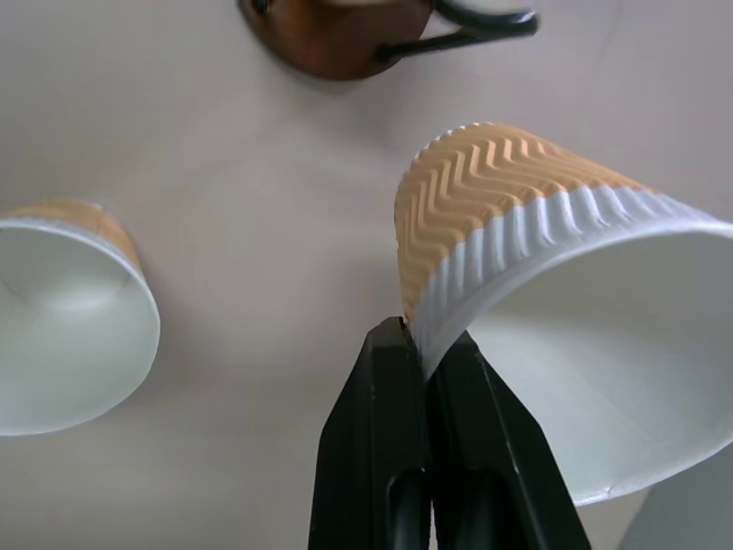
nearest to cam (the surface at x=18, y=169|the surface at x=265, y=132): surface at x=18, y=169
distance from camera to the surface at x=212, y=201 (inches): 9
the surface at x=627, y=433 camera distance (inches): 4
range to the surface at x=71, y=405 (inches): 8
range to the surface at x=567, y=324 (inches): 5
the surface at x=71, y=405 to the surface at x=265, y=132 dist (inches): 6
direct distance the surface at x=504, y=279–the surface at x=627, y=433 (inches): 3
